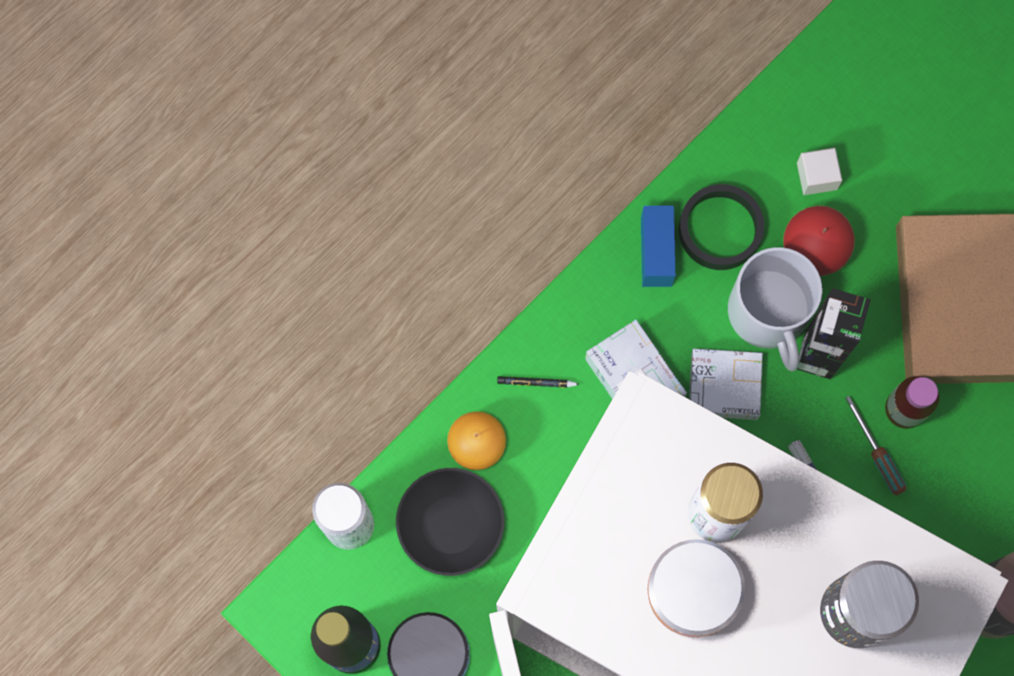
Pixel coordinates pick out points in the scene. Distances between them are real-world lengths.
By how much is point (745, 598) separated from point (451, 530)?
430mm

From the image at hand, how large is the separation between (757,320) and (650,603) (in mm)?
425

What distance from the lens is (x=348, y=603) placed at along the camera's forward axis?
2.09 metres

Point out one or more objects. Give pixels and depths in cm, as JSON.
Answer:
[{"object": "pen", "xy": [535, 381], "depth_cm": 212.9}, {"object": "bottle", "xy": [912, 402], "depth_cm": 204.1}]

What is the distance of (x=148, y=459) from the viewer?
2901 mm

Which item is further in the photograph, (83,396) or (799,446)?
(83,396)

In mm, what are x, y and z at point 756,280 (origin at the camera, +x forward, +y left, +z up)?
(2157, -273, 63)

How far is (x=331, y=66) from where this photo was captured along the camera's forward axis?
119.49 inches

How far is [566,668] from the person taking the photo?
206.3 centimetres

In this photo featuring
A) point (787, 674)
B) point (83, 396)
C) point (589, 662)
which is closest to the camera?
point (787, 674)

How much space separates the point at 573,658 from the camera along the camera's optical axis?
205.5cm

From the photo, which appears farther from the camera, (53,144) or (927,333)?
(53,144)

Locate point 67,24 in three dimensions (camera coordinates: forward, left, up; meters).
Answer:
(3.053, 0.680, 0.485)

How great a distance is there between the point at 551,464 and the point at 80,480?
40.62 inches

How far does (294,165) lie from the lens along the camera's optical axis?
9.843ft

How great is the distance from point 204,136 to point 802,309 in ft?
3.93

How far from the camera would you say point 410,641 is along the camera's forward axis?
6.700 feet

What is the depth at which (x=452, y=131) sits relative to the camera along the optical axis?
3011 mm
